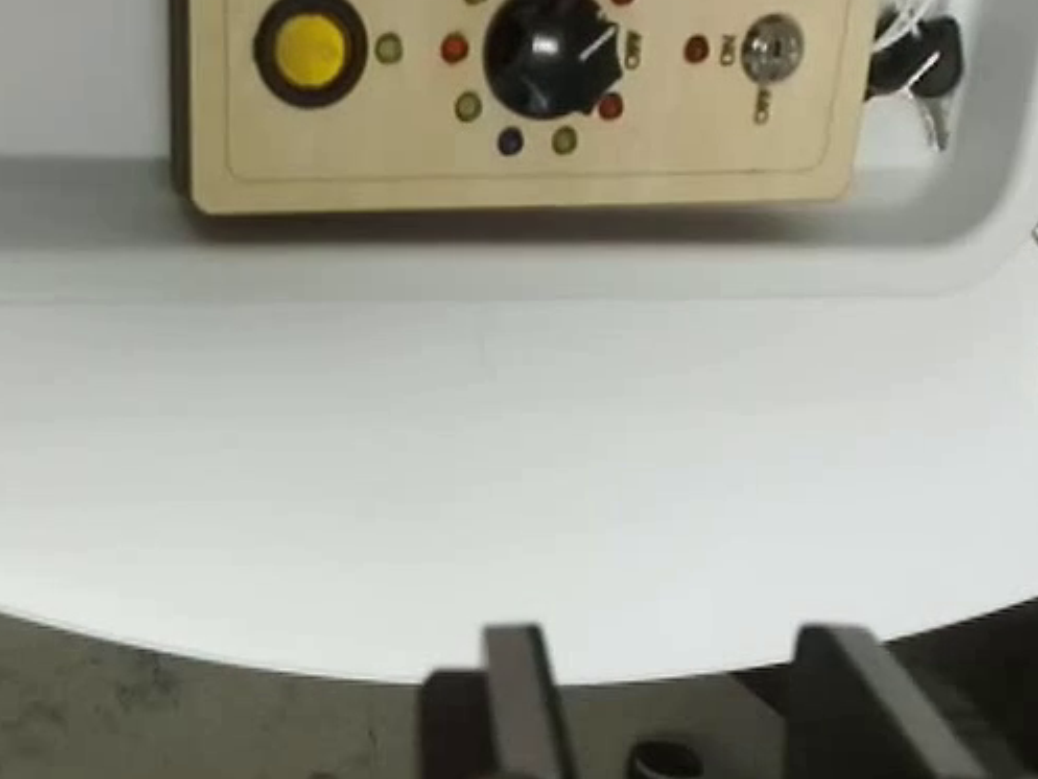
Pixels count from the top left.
> To push the black knob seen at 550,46 away from the round yellow button seen at 310,57, which side of the black knob does my hand go on, left or right, from the camera's view?
Left.
> To widen the gap between the black knob and the round yellow button seen at 310,57 by moving only the black knob, should it be shoved left or right in the image?
Right.
